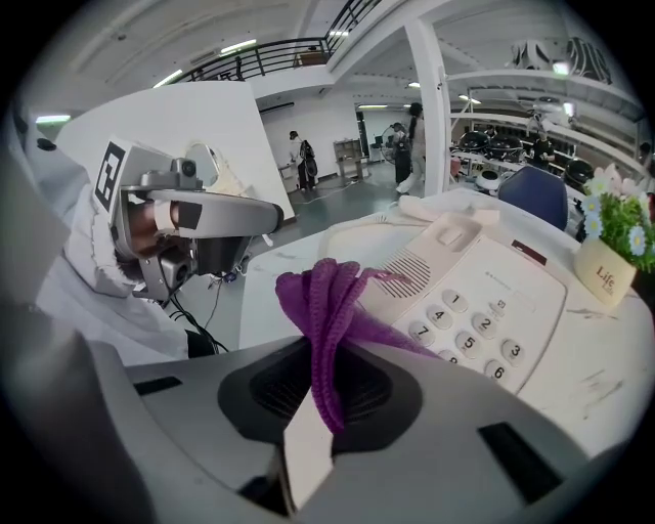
the surface at (288, 120) camera distance (centimetres)	333.5
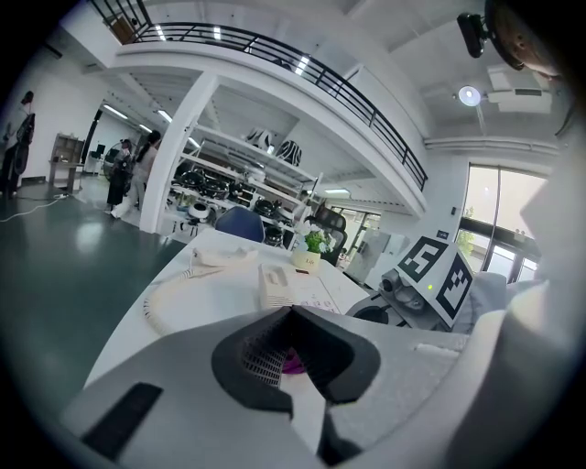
the surface at (275, 128) camera distance (centimetres)	253.3
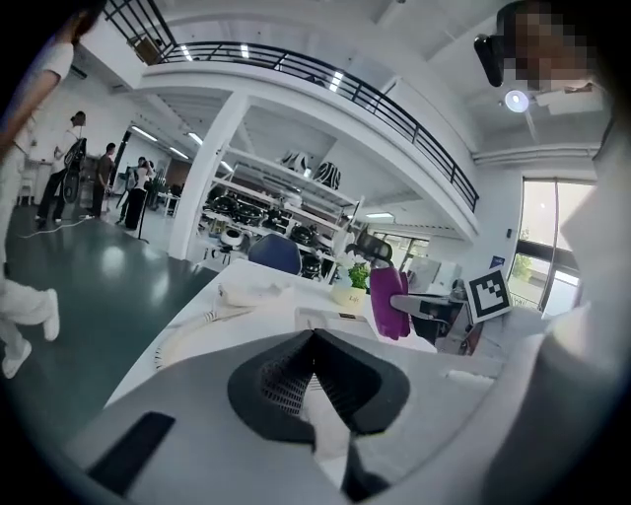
the surface at (321, 129) camera distance (centimetres)	165.4
